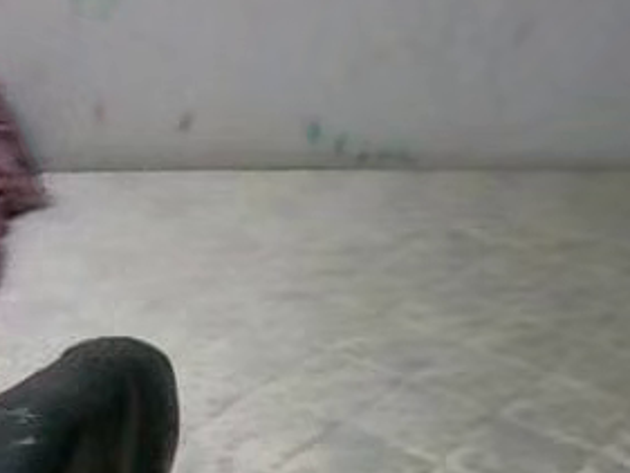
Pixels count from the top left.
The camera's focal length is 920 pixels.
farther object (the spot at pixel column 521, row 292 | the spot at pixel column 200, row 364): The spot at pixel column 521, row 292
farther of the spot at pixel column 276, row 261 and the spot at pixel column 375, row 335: The spot at pixel column 276, row 261
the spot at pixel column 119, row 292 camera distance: 38.9 in
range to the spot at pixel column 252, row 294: 38.9 in
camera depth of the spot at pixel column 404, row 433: 29.7 in
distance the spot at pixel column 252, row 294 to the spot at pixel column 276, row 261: 3.6 in
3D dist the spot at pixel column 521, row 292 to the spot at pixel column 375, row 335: 7.8 in
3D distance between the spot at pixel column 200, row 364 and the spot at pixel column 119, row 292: 6.9 in
